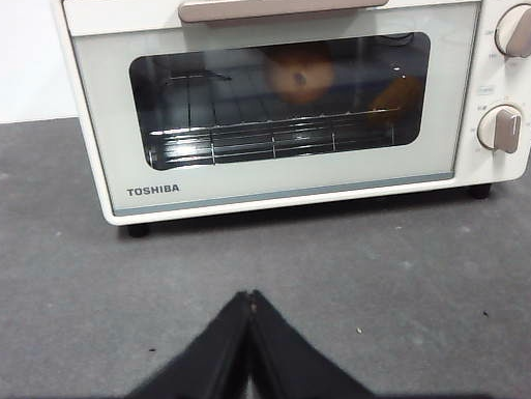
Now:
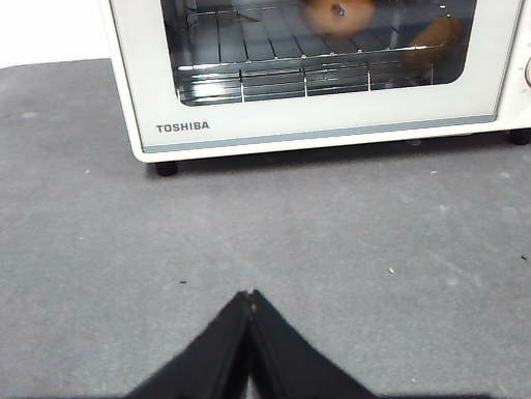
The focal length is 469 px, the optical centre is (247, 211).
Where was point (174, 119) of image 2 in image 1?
[144, 183]
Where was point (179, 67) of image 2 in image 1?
[150, 132]
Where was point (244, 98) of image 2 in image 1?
[214, 159]
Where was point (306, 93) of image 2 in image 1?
[275, 153]
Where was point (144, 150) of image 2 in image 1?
[114, 213]
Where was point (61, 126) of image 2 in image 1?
[34, 188]
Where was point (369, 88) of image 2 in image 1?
[334, 147]
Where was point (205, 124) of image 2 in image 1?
[175, 187]
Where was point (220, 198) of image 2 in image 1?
[192, 259]
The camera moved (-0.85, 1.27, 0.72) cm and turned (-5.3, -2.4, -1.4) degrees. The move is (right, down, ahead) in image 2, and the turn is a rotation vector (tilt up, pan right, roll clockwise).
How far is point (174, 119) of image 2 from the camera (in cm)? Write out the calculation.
In image 1: (144, 183)
Lens distortion: small
Without the rotation = (144, 183) rotated by (5.3, 2.4, 1.4) degrees = (165, 137)
Disparity in y = 137 - 119 = 18 px
Pixels from centre = 137 - 211 = -74 px
Depth = (focal length × move down - pixels from centre × move ahead) / disparity = (469 × 1.27 - (-74) × 0.72) / 18 = (595.63 - (-53.28)) / 18 = 648.91 / 18 = 36.1 cm
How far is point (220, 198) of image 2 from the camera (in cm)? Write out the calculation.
In image 1: (192, 259)
Lens distortion: small
Without the rotation = (192, 259) rotated by (5.3, 2.4, 1.4) degrees = (211, 214)
Disparity in y = 214 - 198 = 16 px
Pixels from centre = 214 - 211 = 3 px
Depth = (focal length × move down - pixels from centre × move ahead) / disparity = (469 × 1.27 - 3 × 0.72) / 16 = (595.63 - 2.16) / 16 = 593.47 / 16 = 37.1 cm
